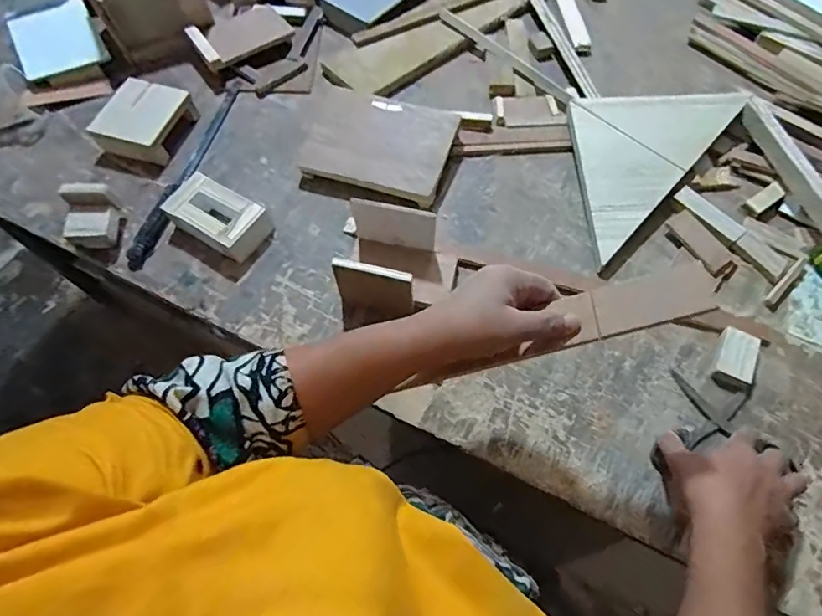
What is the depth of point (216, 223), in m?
0.57
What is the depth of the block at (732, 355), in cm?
54.2
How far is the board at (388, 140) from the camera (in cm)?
63.3
